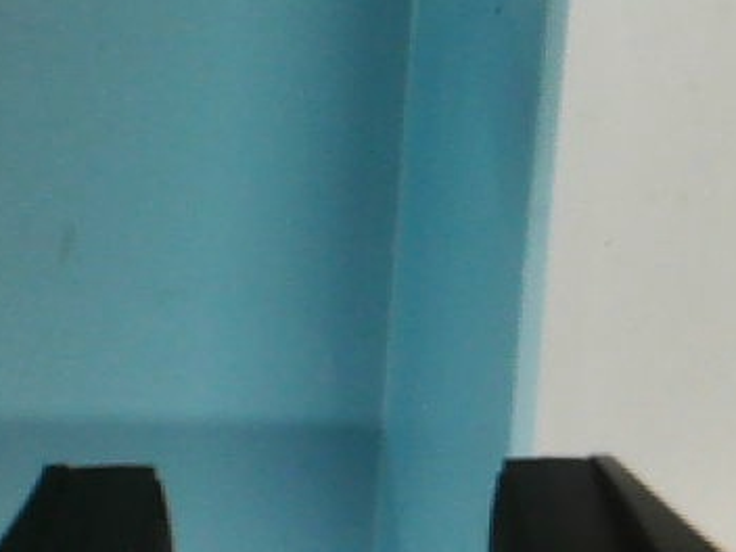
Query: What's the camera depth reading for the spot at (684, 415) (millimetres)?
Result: Depth: 288 mm.
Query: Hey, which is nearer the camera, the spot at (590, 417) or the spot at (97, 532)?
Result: Pretty sure it's the spot at (97, 532).
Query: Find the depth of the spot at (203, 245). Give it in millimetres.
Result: The spot at (203, 245) sits about 265 mm away.
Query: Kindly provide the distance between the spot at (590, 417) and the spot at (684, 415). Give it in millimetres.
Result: It's about 26 mm.
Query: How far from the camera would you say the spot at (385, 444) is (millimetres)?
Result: 273 mm.
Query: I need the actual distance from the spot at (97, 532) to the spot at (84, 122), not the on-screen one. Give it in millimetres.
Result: Estimated: 183 mm.
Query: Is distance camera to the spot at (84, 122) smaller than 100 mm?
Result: No.
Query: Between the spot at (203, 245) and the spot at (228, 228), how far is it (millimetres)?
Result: 8 mm
